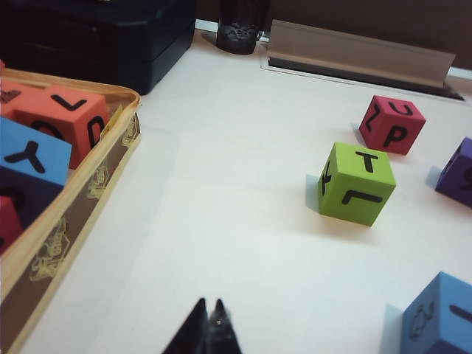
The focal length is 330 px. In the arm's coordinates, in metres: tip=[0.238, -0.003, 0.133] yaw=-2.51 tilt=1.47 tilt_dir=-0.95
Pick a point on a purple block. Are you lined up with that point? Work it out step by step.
Purple block: pixel (457, 171)
Where the gripper would land if it went straight down: below the image
Offset right in the image ≈ 0.246 m
Offset up in the image ≈ 0.241 m
Image right, in the arm's axes = (cos(yaw), sin(yaw)) = (cos(-2.51), sin(-2.51)) = (-0.807, -0.590)
Image up, in the arm's axes = (-sin(yaw), cos(yaw)) = (0.590, -0.807)
Move = offset right · image right + offset up · image up = 0.246 · (-0.807, -0.590) + 0.241 · (0.590, -0.807) = (-0.056, -0.340) m
Goal = tip + move = (0.238, -0.003) + (-0.056, -0.340) = (0.182, -0.343) m
Length of the move = √((-0.056)² + (-0.340)²) = 0.345 m
Lined up (within 0.02 m)? 0.345 ≥ 0.02, so no
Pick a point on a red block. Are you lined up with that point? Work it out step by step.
Red block: pixel (391, 124)
Where the gripper would land if it went straight down: below the image
Offset right in the image ≈ 0.195 m
Offset up in the image ≈ 0.312 m
Image right, in the arm's axes = (cos(yaw), sin(yaw)) = (cos(-2.51), sin(-2.51)) = (-0.807, -0.590)
Image up, in the arm's axes = (-sin(yaw), cos(yaw)) = (0.590, -0.807)
Move = offset right · image right + offset up · image up = 0.195 · (-0.807, -0.590) + 0.312 · (0.590, -0.807) = (0.027, -0.367) m
Goal = tip + move = (0.238, -0.003) + (0.027, -0.367) = (0.265, -0.370) m
Length of the move = √(0.027² + (-0.367)²) = 0.368 m
Lined up (within 0.02 m)? 0.368 ≥ 0.02, so no
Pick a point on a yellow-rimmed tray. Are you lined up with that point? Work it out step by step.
Yellow-rimmed tray: pixel (88, 185)
Where the gripper would land if it went straight down: below the image
Offset right in the image ≈ -0.094 m
Offset up in the image ≈ 0.141 m
Image right, in the arm's axes = (cos(yaw), sin(yaw)) = (cos(-2.51), sin(-2.51)) = (-0.807, -0.590)
Image up, in the arm's axes = (-sin(yaw), cos(yaw)) = (0.590, -0.807)
Move = offset right · image right + offset up · image up = -0.094 · (-0.807, -0.590) + 0.141 · (0.590, -0.807) = (0.159, -0.058) m
Goal = tip + move = (0.238, -0.003) + (0.159, -0.058) = (0.397, -0.061) m
Length of the move = √(0.159² + (-0.058)²) = 0.169 m
Lined up (within 0.02 m)? 0.169 ≥ 0.02, so no
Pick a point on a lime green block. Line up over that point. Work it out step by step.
Lime green block: pixel (356, 184)
Where the gripper would land if it went straight down: below the image
Offset right in the image ≈ 0.115 m
Offset up in the image ≈ 0.175 m
Image right, in the arm's axes = (cos(yaw), sin(yaw)) = (cos(-2.51), sin(-2.51)) = (-0.807, -0.590)
Image up, in the arm's axes = (-sin(yaw), cos(yaw)) = (0.590, -0.807)
Move = offset right · image right + offset up · image up = 0.115 · (-0.807, -0.590) + 0.175 · (0.590, -0.807) = (0.010, -0.209) m
Goal = tip + move = (0.238, -0.003) + (0.010, -0.209) = (0.248, -0.212) m
Length of the move = √(0.010² + (-0.209)²) = 0.209 m
Already lined up (within 0.02 m)? 0.209 ≥ 0.02, so no
